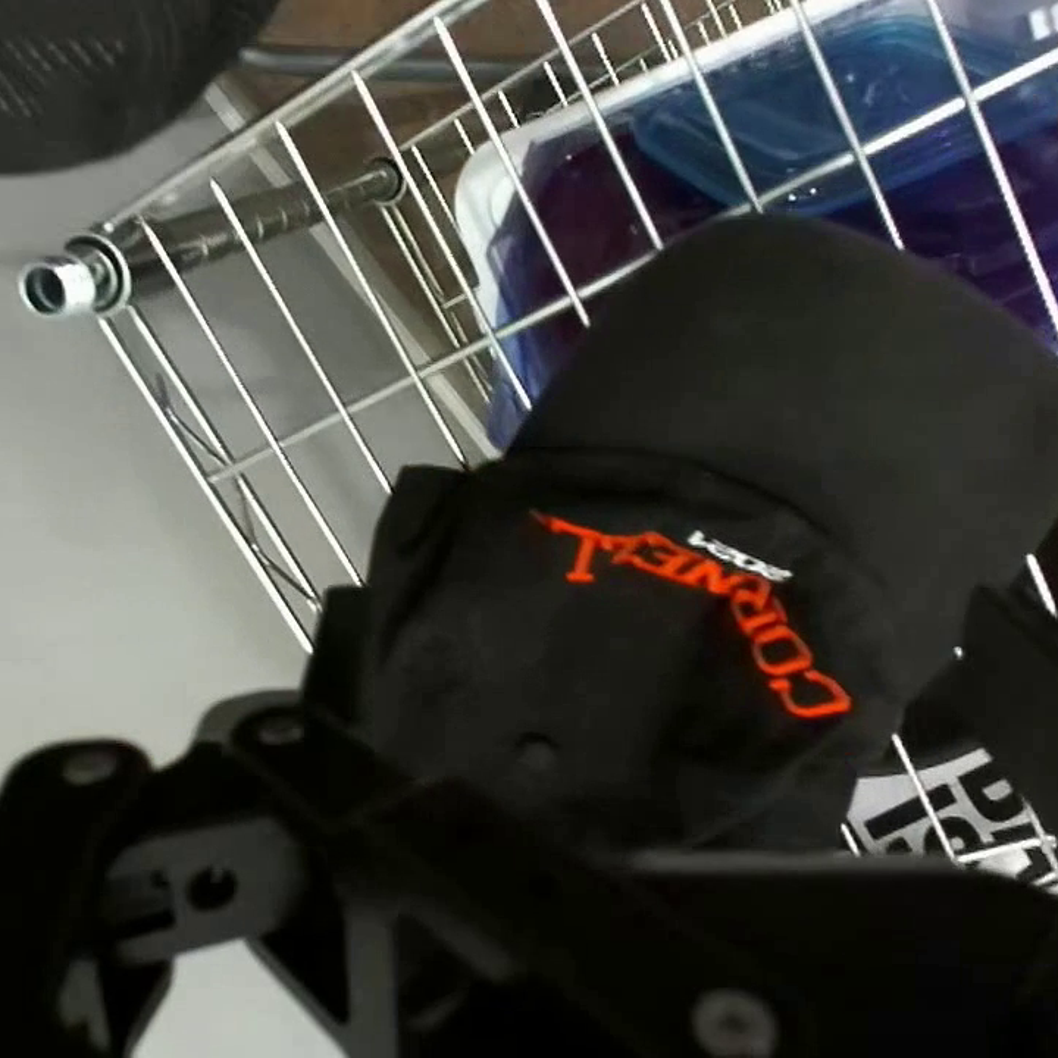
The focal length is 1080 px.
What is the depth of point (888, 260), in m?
0.27
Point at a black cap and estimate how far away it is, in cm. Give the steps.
Location: (703, 506)
Endpoints: (528, 417), (921, 690)
Size in the image = √((921 − 528)² + (690 − 417)²) = 479 px
Actual size ≈ 14.3 cm
Depth = focal length × actual size ÷ size in the image = 1080 × 14.3 ÷ 479 = 32.2 cm
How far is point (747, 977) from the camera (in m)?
0.07
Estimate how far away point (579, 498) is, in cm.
31.1
